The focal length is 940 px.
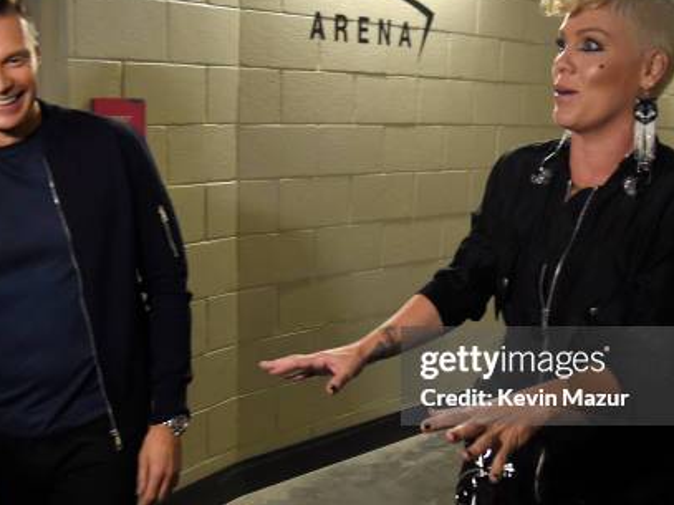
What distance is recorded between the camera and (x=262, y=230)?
3.41 meters

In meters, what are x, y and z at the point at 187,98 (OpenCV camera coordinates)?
(-0.48, -0.50, 3.03)

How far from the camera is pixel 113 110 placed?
8.86 ft

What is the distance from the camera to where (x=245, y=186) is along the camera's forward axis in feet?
10.9

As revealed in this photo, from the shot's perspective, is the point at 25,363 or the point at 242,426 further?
the point at 242,426

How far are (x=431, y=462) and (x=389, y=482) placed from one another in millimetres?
296

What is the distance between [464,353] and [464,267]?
7.73 feet

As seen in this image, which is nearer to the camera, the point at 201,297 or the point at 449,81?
the point at 201,297

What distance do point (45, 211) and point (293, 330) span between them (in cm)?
203

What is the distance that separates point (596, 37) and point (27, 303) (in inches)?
44.1

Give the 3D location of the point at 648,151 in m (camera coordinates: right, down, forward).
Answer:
(0.54, -0.18, 1.66)

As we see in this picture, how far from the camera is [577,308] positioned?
5.39ft

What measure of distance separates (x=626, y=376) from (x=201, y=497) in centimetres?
213

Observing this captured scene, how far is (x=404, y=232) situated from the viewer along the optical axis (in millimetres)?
4069

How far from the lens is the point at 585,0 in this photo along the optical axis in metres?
1.69

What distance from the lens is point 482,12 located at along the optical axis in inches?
167

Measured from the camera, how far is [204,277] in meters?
3.20

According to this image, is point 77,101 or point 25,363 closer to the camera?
point 25,363

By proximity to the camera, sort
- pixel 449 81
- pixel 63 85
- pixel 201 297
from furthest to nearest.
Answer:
pixel 449 81 → pixel 201 297 → pixel 63 85

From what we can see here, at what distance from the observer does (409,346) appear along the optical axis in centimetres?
178

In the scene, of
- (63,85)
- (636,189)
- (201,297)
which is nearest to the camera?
(636,189)

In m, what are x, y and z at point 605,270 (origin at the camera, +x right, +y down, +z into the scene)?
(0.46, 0.03, 1.62)

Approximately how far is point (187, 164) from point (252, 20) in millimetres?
576
